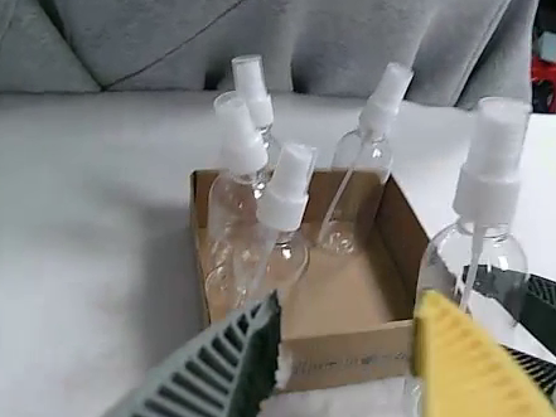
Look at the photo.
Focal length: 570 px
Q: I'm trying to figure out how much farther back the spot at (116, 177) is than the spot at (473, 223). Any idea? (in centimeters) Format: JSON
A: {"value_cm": 24}
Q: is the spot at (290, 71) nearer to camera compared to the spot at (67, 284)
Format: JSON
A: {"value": false}
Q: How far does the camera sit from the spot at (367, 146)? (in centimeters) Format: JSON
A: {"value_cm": 38}
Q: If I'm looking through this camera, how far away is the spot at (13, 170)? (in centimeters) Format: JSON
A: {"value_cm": 45}
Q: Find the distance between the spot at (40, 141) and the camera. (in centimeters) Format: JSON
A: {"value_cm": 47}
